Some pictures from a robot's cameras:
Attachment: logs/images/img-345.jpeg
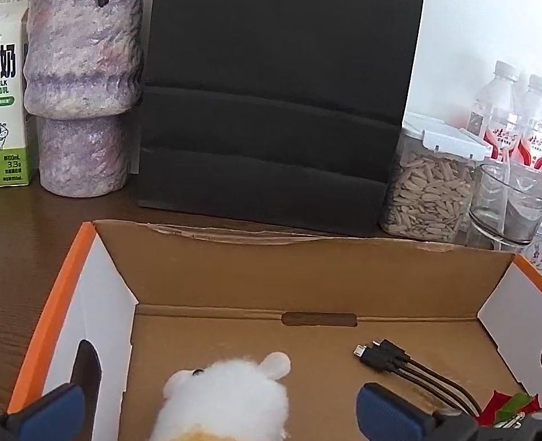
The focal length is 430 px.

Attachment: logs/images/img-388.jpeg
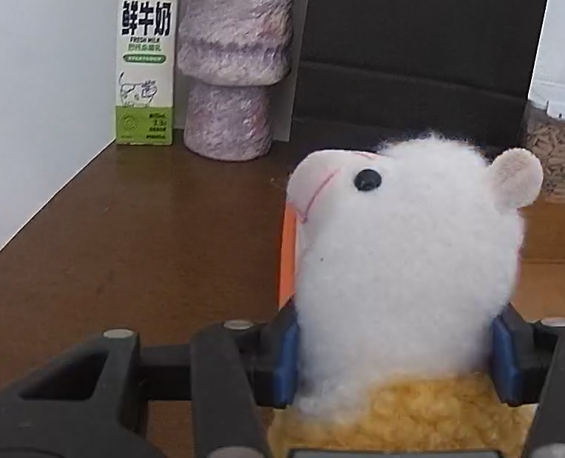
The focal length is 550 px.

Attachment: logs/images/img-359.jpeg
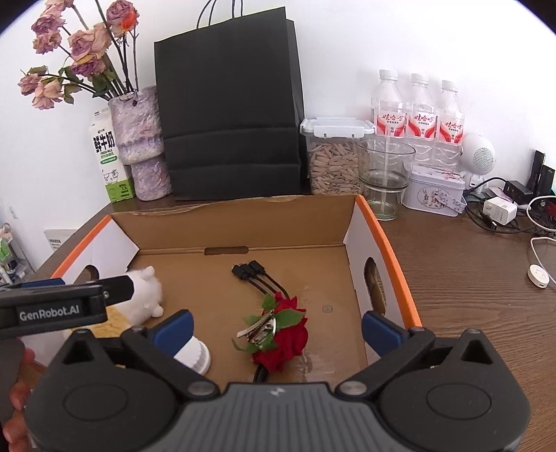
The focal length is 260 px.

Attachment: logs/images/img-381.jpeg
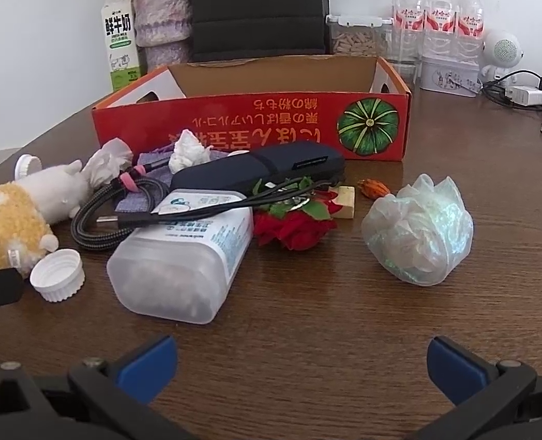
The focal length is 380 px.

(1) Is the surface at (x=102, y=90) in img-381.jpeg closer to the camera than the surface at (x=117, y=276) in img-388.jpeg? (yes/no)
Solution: No.
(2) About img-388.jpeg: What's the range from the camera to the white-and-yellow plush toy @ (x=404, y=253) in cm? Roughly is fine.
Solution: Approximately 12 cm.
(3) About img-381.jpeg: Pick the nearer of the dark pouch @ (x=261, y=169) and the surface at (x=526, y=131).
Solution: The dark pouch @ (x=261, y=169).
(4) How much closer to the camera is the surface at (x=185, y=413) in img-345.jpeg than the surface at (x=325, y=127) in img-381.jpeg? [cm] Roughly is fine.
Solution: 19 cm.
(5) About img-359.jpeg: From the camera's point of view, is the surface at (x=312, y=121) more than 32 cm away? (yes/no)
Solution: Yes.
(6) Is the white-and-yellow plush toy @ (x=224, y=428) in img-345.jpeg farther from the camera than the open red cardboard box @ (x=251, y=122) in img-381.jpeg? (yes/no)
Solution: No.
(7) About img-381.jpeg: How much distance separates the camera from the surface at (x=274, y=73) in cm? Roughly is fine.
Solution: Approximately 54 cm.
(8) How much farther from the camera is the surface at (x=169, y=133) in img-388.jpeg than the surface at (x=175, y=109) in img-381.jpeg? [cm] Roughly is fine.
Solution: 30 cm.
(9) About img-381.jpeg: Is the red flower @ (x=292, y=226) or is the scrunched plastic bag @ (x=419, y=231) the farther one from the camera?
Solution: The red flower.
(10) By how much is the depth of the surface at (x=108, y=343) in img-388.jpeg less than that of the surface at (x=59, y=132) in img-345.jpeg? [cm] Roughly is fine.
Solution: 31 cm.
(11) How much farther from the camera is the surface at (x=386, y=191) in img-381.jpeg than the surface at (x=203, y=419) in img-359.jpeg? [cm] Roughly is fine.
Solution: 25 cm.
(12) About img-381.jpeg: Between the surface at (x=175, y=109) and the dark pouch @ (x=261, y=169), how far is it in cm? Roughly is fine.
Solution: Approximately 13 cm.
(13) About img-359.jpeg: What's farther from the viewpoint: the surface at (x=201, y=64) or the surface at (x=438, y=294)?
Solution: The surface at (x=201, y=64).
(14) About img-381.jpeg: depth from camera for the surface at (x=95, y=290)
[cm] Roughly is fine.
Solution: Approximately 24 cm.
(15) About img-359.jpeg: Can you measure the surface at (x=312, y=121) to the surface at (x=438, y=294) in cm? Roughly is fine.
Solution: Approximately 35 cm.
